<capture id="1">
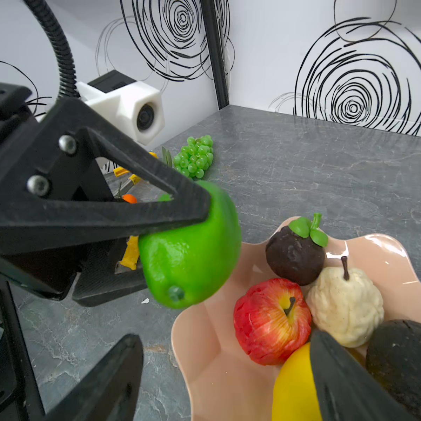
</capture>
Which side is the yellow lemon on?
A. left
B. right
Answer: B
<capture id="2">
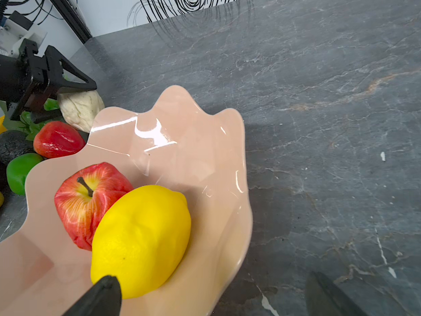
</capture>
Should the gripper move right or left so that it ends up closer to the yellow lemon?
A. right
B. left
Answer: B
